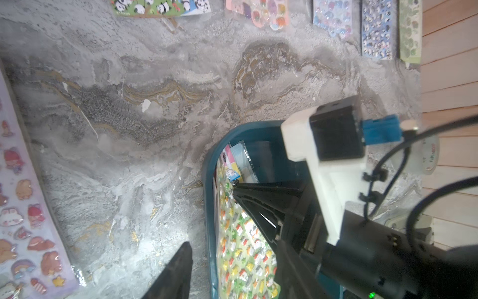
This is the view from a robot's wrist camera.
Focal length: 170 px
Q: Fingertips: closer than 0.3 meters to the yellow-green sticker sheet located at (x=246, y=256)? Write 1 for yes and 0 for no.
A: 1
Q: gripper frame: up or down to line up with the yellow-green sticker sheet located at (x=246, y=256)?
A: down
